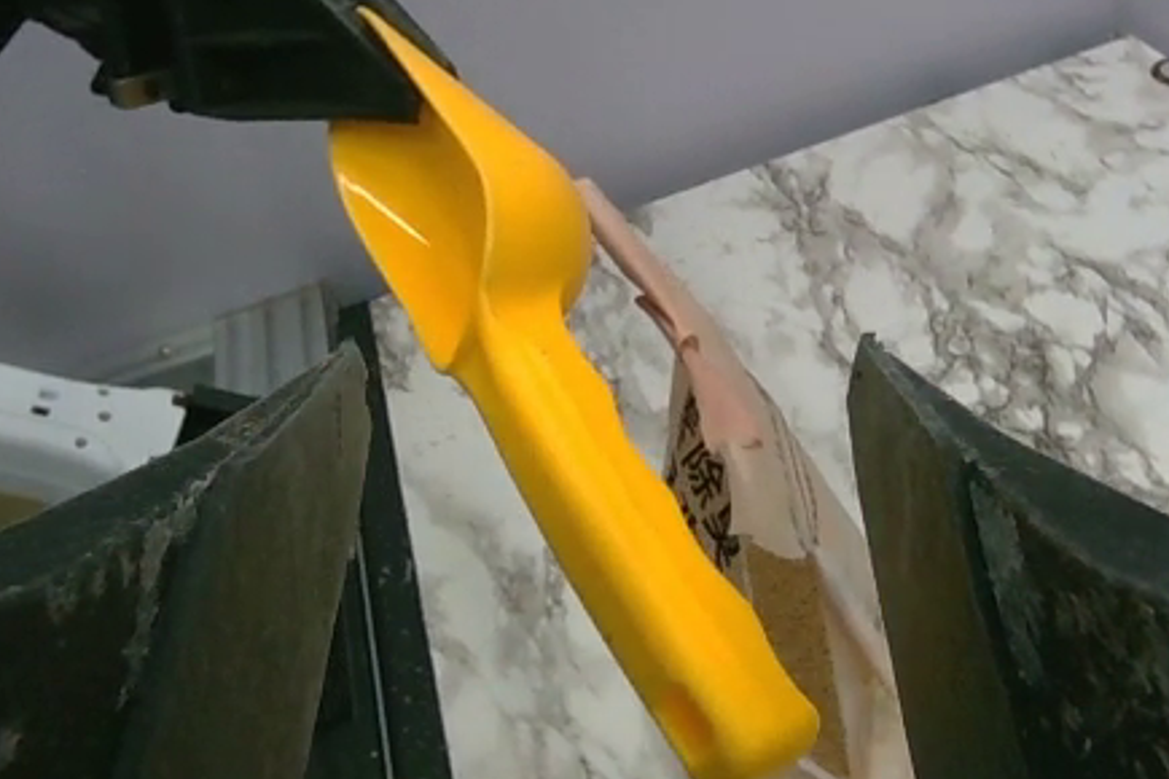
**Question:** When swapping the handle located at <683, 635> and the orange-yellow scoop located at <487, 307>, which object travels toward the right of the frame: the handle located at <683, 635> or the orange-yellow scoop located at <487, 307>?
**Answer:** The orange-yellow scoop.

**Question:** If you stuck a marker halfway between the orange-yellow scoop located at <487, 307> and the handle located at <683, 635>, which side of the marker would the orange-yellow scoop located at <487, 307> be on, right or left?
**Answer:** Left.

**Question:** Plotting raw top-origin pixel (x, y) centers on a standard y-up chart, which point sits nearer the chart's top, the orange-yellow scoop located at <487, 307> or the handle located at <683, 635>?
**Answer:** The handle.

